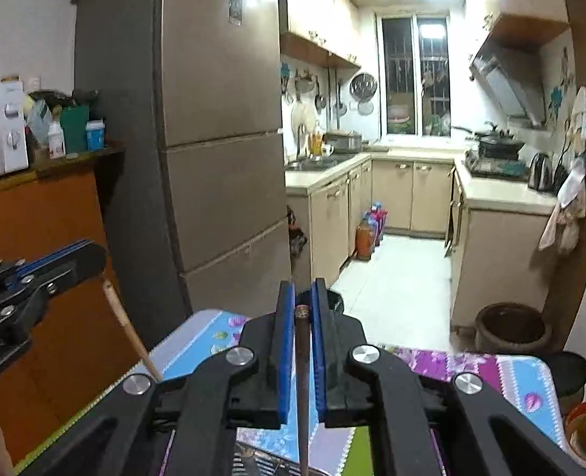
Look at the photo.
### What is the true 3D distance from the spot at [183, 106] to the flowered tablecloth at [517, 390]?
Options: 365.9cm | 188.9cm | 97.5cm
97.5cm

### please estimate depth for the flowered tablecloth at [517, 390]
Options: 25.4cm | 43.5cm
43.5cm

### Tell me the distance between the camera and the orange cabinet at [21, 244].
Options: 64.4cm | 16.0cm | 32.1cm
64.4cm

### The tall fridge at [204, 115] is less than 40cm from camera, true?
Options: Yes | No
No

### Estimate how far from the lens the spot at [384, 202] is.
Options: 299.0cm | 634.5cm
299.0cm

